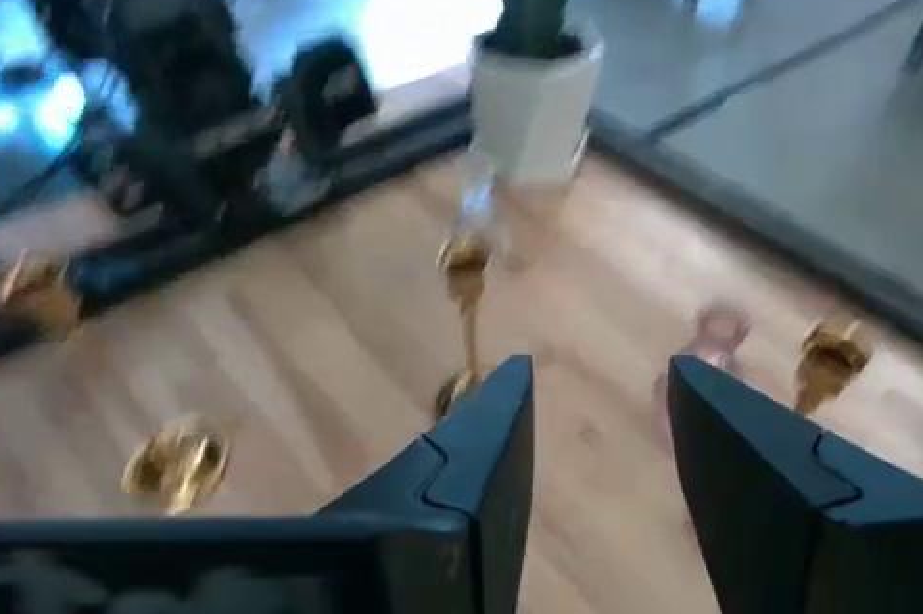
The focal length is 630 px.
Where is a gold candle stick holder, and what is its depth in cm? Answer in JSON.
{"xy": [31, 294], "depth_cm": 30.2}
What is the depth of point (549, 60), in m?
0.607
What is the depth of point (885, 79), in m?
2.706
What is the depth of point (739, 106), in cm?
250.2
